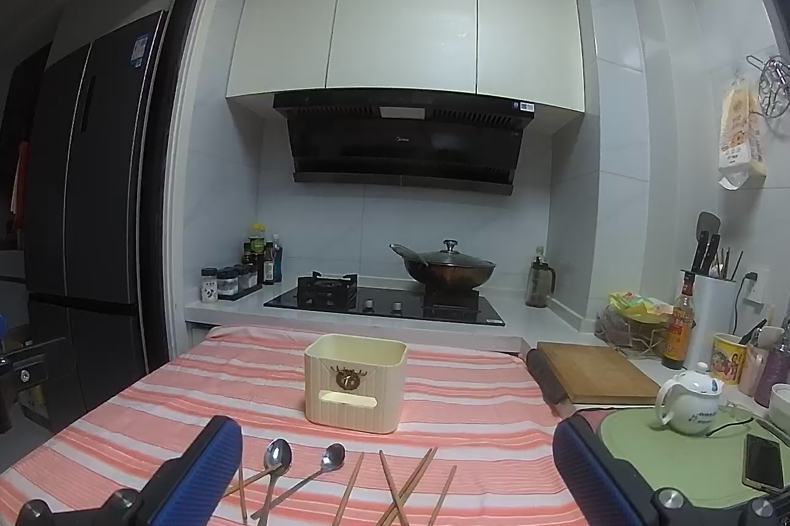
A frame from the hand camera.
Prompt: Would the left arm have the shorter reach to the white teapot, if arms stood at the photo's left and right edges?
Response: No.

Prompt: To move the white teapot closer to the middle of the picture, which way would it have to go, left or right?
Response: Left.

Prompt: Suppose the robot wants the cutting board at pixel [595, 375] dead centre in its view. Should it rotate the camera right or left?
Response: Right.

